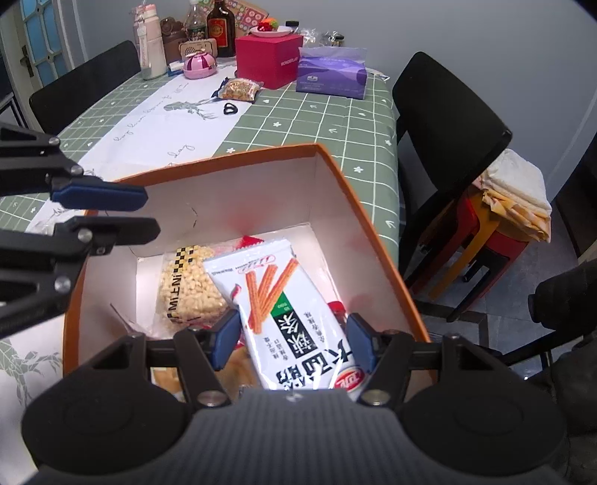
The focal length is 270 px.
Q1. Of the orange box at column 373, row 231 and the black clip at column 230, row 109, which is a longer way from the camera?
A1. The black clip.

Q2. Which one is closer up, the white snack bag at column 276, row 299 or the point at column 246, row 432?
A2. The point at column 246, row 432.

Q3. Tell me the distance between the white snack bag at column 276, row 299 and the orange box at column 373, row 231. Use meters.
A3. Around 0.077 m.

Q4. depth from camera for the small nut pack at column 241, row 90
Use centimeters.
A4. Around 49.6 cm.

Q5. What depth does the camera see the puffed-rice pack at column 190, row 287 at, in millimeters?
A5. Around 243 mm.

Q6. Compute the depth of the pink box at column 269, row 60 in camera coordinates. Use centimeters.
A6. Around 49.9 cm.

